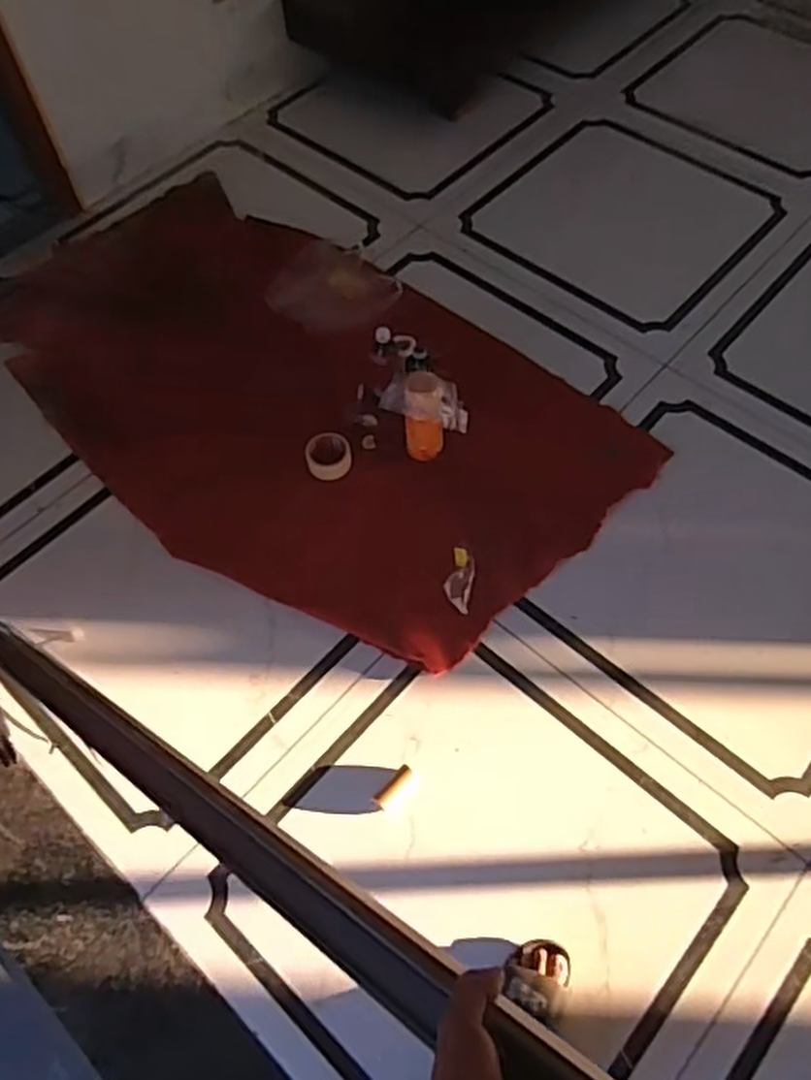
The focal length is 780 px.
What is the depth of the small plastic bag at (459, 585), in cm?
159.9
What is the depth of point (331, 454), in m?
1.74
